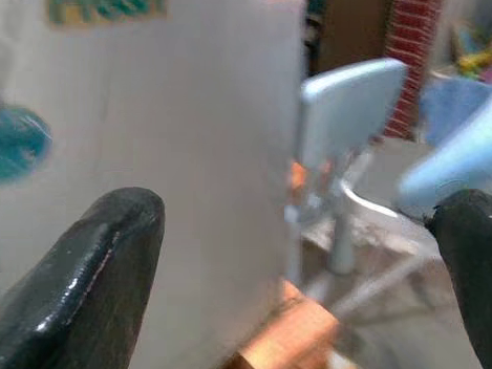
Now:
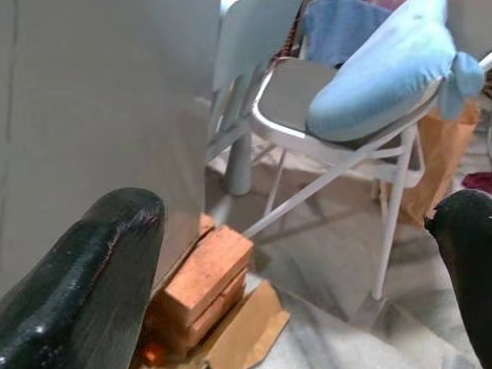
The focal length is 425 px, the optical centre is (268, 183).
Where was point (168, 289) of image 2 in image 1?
[245, 355]
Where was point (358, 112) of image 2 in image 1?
[445, 190]
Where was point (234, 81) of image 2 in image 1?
[329, 161]
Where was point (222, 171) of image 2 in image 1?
[328, 249]
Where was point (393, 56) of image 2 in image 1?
[485, 133]
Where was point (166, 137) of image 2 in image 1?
[242, 204]
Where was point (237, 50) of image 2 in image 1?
[329, 131]
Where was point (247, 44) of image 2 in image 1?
[339, 126]
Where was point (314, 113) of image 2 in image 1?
[401, 190]
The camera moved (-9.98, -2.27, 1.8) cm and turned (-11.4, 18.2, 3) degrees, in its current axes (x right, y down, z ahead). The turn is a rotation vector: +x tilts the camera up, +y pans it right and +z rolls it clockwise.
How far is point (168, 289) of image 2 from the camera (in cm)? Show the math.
In image 1: (245, 355)
Lens distortion: small
With the camera's turn undone = (245, 355) rotated by (11.4, -18.2, -3) degrees = (115, 275)
Disparity in x = 115 - 168 = -53 px
Pixels from centre = 115 - 268 = -153 px
Depth = (focal length * move right - pixels from centre * move ahead) / disparity = (425 * (-9.98) - (-153) * 1.8) / (-53) = (-4241.5 - (-275.4)) / (-53) = -3966.1 / (-53) = 74.8 cm
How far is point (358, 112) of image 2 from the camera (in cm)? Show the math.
In image 1: (445, 190)
Lens distortion: small
With the camera's turn undone = (445, 190) rotated by (11.4, -18.2, -3) degrees = (300, 101)
Disparity in x = 300 - 358 = -58 px
Pixels from centre = 300 - 268 = 32 px
Depth = (focal length * move right - pixels from centre * move ahead) / disparity = (425 * (-9.98) - 32 * 1.8) / (-58) = (-4241.5 - 57.6) / (-58) = -4299.1 / (-58) = 74.1 cm
